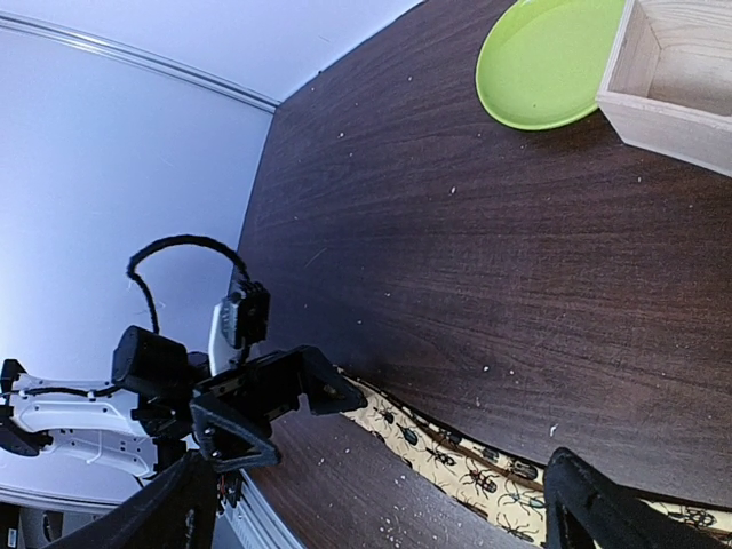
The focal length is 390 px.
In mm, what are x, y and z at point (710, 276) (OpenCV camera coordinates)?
(178, 2, 150)

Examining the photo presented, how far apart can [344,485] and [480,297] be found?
235 millimetres

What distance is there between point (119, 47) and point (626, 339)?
995mm

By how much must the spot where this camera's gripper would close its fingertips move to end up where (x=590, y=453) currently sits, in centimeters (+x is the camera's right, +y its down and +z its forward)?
(12.5, 5.0, 9.1)

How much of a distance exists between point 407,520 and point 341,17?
66.0cm

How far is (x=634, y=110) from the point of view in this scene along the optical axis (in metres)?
0.15

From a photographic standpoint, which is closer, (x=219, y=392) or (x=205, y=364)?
(x=219, y=392)

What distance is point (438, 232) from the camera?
32.7 centimetres

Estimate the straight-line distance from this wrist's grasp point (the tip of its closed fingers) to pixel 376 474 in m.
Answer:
0.26

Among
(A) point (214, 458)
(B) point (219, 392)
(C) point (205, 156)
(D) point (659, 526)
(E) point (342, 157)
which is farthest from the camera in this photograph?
(C) point (205, 156)

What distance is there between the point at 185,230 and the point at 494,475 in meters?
0.77

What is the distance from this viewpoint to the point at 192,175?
77.8cm

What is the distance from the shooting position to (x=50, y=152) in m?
0.59

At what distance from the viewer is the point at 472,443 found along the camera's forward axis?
0.25 metres

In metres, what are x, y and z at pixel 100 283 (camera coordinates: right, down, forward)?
(-0.565, 0.023, 0.671)

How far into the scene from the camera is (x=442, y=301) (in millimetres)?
306

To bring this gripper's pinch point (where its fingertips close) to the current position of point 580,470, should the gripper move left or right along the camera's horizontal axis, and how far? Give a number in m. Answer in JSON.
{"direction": "right", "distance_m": 0.048}

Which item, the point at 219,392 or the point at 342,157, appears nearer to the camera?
the point at 219,392

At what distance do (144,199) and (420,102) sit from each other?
63.2 cm

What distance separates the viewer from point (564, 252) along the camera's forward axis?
0.23 metres

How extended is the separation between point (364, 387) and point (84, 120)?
79.3 centimetres

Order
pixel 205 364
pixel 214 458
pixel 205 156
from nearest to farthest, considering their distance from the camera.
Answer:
1. pixel 214 458
2. pixel 205 364
3. pixel 205 156

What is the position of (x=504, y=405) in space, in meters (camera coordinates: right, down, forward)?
(0.089, 0.089, 0.239)

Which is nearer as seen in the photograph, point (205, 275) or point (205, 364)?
point (205, 364)

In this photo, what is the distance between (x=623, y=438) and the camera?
169 millimetres

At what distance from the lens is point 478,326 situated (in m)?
0.27

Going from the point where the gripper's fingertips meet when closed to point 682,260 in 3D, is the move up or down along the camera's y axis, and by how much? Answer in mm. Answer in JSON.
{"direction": "up", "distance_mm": 61}
